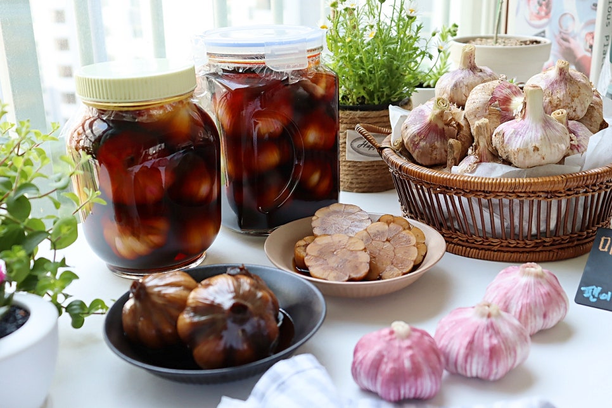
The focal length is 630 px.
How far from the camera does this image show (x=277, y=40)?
719 millimetres

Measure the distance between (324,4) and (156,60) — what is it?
0.75 meters

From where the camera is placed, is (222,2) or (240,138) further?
(222,2)

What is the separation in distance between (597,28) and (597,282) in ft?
3.65

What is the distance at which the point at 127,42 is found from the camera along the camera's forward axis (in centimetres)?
112

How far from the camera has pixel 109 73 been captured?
26.3 inches

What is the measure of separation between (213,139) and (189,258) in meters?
0.14

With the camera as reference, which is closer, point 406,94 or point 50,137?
point 50,137

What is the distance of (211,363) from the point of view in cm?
51

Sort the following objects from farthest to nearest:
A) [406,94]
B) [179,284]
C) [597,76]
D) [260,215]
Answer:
[597,76] > [406,94] > [260,215] > [179,284]

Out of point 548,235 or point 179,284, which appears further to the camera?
point 548,235

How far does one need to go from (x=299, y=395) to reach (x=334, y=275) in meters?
0.19

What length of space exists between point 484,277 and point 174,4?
778 mm

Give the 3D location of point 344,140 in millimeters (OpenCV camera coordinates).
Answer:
(60, -97, 959)

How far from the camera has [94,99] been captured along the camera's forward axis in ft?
2.12

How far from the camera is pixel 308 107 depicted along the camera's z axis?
78 centimetres

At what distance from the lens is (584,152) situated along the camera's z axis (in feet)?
2.46

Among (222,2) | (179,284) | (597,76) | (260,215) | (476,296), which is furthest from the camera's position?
(597,76)

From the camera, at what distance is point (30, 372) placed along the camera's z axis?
0.48 metres

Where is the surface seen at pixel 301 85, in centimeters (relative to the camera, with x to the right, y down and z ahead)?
(-1, -15, 77)

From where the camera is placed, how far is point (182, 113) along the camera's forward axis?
0.69m

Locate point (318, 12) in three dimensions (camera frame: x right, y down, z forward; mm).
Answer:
(28, -430, 1401)

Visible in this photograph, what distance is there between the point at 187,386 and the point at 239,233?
13.7 inches
